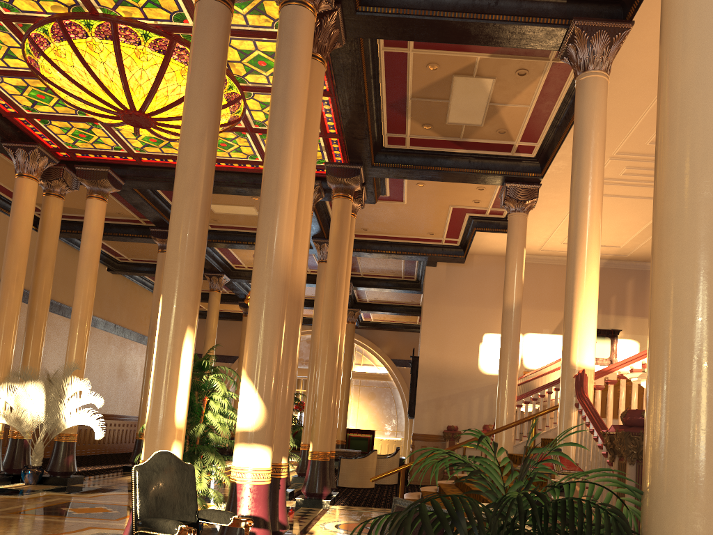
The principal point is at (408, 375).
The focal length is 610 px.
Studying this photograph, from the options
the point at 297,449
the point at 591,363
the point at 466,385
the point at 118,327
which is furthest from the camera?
the point at 297,449

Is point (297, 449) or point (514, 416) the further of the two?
point (297, 449)

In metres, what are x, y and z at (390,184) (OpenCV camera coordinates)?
(-0.32, -3.79, 12.04)

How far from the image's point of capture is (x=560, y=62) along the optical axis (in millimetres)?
7776

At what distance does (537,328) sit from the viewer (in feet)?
53.2

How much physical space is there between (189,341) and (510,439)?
6.45 meters

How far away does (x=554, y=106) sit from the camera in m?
8.85

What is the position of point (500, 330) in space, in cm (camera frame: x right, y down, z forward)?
(259, -122, 1642)

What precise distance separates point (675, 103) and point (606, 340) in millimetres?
14590

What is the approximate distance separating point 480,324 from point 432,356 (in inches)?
61.6

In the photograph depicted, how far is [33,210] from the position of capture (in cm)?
1072

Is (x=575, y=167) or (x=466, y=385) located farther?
(x=466, y=385)

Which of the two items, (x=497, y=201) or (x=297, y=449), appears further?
(x=297, y=449)

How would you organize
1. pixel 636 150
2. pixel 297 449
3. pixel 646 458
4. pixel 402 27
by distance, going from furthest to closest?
pixel 297 449 > pixel 636 150 > pixel 402 27 > pixel 646 458

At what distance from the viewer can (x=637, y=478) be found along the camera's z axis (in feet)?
14.7

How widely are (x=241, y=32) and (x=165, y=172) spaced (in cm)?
502

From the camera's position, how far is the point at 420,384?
16258 millimetres

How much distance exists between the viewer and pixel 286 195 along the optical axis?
566cm

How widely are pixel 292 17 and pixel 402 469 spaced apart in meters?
5.49

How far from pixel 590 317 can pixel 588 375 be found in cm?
62

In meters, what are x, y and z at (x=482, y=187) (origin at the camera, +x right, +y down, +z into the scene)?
(1.49, -3.68, 11.86)

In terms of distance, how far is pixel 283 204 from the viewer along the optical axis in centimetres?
564

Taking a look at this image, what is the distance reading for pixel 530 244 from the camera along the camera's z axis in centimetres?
1550
